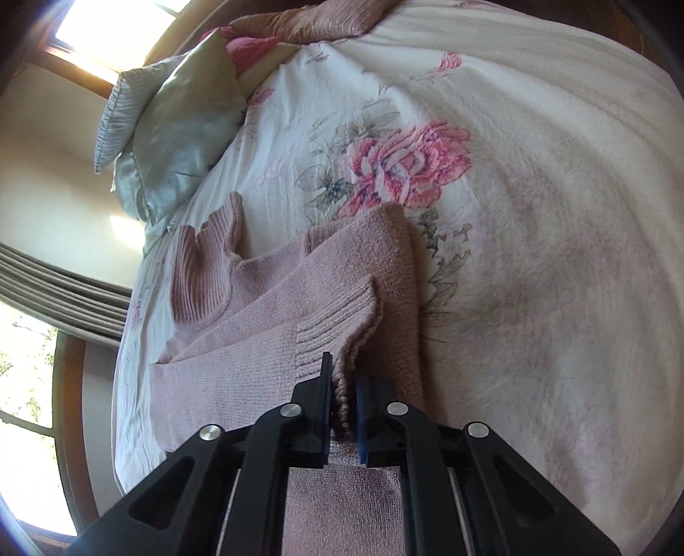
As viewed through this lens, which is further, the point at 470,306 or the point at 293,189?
the point at 293,189

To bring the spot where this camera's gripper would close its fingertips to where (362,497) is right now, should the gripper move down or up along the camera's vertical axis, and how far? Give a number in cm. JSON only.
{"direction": "down", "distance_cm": 9.9}

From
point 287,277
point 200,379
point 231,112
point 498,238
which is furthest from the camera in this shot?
point 231,112

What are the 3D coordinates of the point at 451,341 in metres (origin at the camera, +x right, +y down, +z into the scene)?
(0.061, 0.028, 0.136)

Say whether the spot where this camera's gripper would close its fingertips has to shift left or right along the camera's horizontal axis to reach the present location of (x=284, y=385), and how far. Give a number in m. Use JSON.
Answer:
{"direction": "left", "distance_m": 0.044}

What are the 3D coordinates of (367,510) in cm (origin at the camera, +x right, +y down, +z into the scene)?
(1.6, 14.4, 12.8)

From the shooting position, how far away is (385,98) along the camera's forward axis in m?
0.240

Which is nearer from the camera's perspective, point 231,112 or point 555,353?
point 555,353

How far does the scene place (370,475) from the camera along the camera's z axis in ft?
0.446

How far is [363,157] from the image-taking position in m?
0.224

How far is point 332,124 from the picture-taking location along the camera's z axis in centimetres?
28.2

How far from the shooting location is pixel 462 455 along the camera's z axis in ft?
0.205

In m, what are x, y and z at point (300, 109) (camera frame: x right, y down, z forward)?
(-0.075, -0.325, 0.384)

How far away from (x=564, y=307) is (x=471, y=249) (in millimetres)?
67

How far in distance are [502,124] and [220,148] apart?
63.0 centimetres

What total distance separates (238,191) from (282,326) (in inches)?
11.16

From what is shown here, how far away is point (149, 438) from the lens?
15.28 inches

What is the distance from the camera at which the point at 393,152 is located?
0.670 ft

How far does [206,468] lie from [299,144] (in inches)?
13.99

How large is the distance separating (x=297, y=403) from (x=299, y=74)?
674 mm

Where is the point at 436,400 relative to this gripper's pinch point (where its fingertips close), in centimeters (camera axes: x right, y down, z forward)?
(5.1, 2.4, 0.1)

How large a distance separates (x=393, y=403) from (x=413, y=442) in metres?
0.019

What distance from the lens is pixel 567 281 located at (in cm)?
10.5

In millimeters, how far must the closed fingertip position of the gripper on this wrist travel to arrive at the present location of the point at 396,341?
31

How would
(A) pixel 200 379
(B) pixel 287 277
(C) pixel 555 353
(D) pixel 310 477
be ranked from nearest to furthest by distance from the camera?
(C) pixel 555 353
(D) pixel 310 477
(B) pixel 287 277
(A) pixel 200 379

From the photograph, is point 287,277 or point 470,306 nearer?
point 470,306

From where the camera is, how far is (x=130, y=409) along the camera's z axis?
48.0cm
